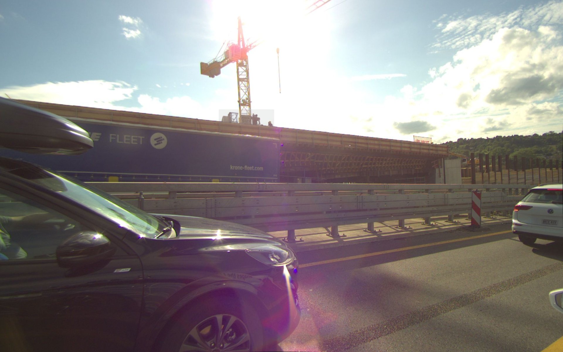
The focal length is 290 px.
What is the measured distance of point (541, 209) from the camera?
20.0ft

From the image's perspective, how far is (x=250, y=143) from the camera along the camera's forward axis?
17462 mm

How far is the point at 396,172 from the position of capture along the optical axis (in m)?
43.8

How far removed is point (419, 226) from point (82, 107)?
19.7 m

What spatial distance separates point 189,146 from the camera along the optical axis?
15609 mm

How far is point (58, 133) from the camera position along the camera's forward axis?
12.7 metres

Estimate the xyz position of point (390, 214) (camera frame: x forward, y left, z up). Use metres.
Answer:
(8.27, -3.06, -1.00)

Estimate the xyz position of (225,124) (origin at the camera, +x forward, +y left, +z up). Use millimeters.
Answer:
(22618, 4548, 4015)

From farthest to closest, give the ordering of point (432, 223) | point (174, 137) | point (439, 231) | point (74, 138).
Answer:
point (174, 137) > point (74, 138) > point (432, 223) > point (439, 231)

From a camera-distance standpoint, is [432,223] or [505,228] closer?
[505,228]

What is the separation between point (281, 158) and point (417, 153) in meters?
25.0

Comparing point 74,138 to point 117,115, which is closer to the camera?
point 74,138

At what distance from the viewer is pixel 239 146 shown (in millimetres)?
17045

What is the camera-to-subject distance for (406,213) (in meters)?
8.68

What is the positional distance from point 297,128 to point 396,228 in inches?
745

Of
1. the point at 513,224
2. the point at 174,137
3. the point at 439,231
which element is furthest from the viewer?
the point at 174,137

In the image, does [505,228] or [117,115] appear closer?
[505,228]

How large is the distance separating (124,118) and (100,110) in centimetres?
140

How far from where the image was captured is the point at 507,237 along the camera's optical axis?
6600 mm

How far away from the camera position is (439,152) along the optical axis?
3754cm

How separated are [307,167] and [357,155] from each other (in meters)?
8.38

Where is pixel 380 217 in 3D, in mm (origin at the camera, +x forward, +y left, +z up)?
(8098, -2707, -1062)

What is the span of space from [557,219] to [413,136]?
3146 centimetres
